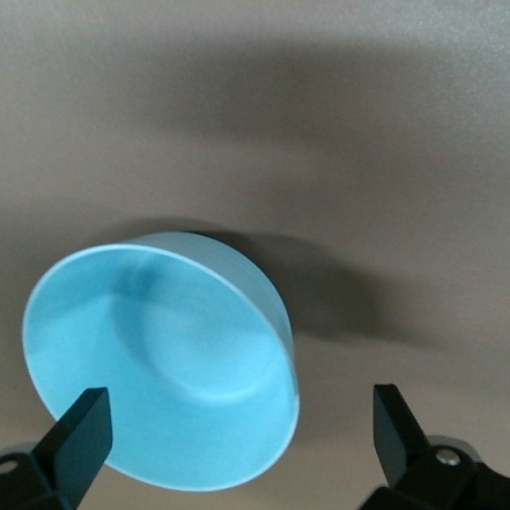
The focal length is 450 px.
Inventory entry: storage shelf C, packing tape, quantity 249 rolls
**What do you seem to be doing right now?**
I seem to be reaching with an open gripper towards a light blue bowl or cup.

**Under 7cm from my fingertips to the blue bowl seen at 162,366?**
No

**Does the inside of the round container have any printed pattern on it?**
No, the inside is plain and smooth, with only soft shading.

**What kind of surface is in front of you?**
It is a plain, greyish-beige surface with shadows across it.

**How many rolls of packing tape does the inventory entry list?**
249 rolls

